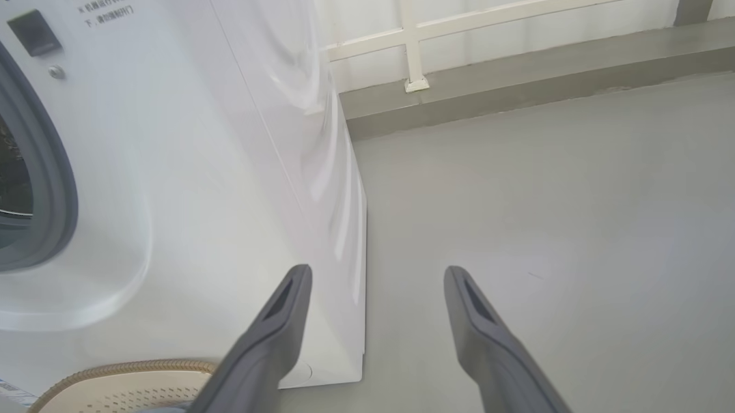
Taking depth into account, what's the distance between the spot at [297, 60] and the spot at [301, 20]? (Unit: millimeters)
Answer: Around 96 mm.
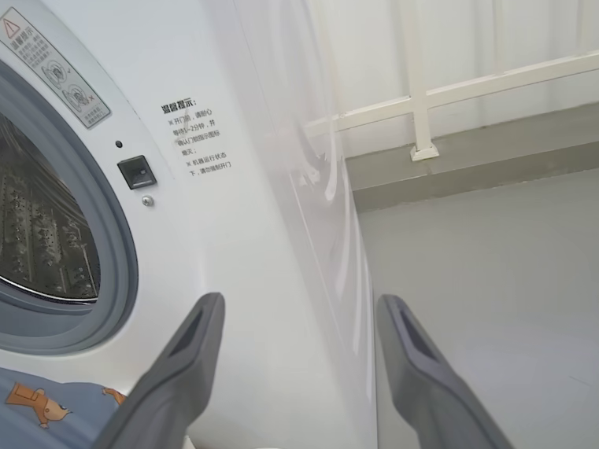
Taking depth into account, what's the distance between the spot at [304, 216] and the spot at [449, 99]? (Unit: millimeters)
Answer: Around 926 mm.
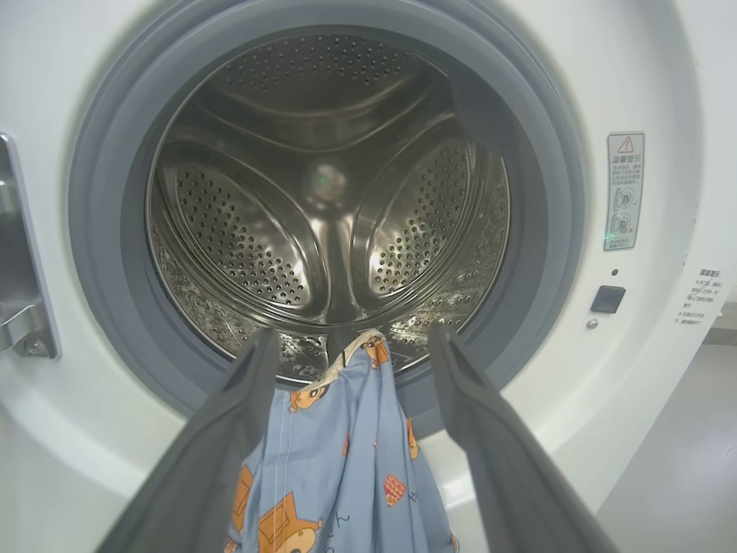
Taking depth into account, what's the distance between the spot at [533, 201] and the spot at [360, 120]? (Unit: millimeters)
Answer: Around 332 mm.
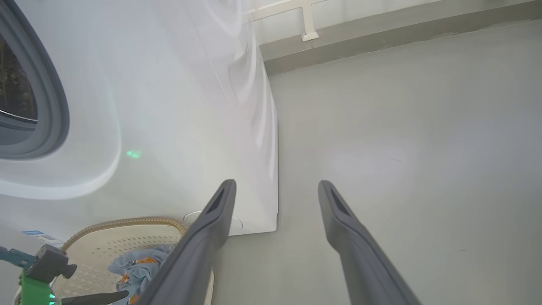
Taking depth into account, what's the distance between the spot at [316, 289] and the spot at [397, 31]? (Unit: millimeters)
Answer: Around 982 mm.
